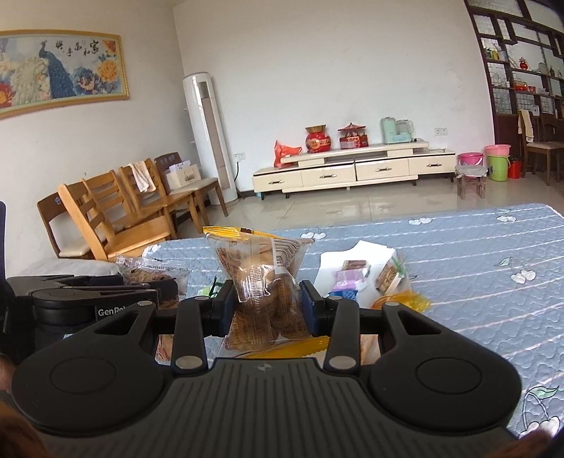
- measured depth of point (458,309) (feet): 0.9
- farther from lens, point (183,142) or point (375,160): point (183,142)
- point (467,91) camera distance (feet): 6.0
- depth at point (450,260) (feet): 1.2
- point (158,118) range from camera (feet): 7.8
